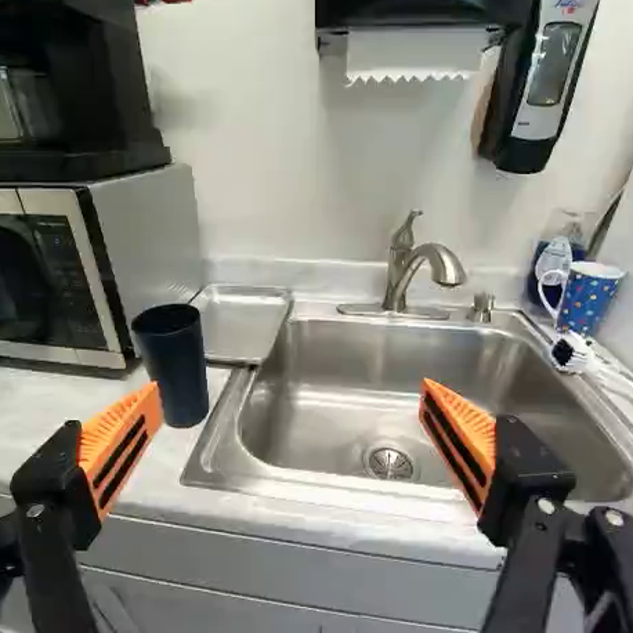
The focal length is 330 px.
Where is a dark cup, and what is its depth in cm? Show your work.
Pixel: (172, 371)
Edges: (163, 304), (180, 428)
Size in pixels = √((180 - 163)² + (428 - 304)²) = 125 px
True size ≈ 18.2 cm
Distance = focal length · true size / size in pixels = 330 · 18.2 / 125 = 48.0 cm
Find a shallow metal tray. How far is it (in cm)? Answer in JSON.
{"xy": [243, 326], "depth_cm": 72.6}
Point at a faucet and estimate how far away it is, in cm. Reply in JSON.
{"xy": [400, 266], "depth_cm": 70.4}
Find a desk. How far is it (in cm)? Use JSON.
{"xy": [0, 433], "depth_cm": 47.7}
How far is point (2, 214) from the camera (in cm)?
45.2
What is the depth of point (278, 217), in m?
0.818
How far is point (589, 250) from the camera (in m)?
0.709
